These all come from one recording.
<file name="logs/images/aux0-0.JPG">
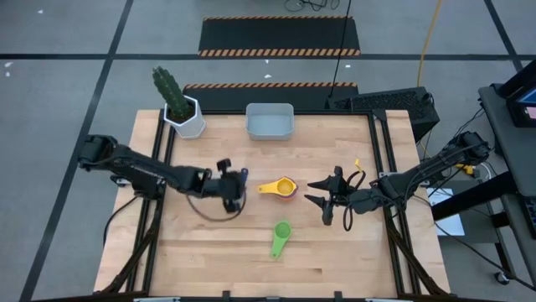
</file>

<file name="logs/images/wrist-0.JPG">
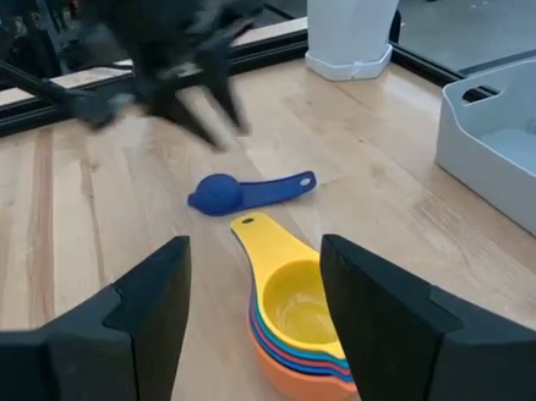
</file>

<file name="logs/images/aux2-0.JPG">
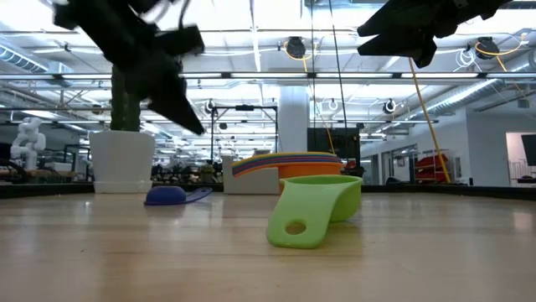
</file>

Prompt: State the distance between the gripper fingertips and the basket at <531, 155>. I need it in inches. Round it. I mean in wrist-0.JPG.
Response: 17 in

